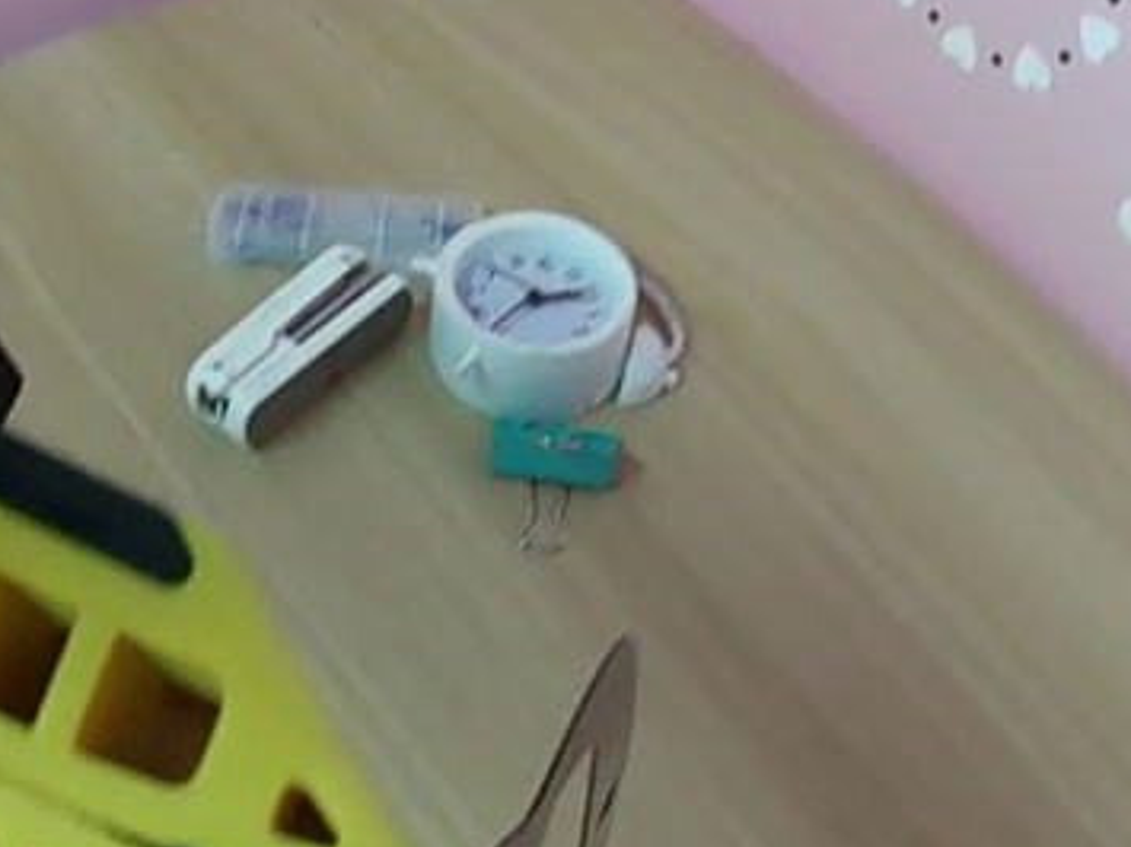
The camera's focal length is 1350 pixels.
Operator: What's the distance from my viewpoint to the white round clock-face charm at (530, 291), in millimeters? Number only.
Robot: 570
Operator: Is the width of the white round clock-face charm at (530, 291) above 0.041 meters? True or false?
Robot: True
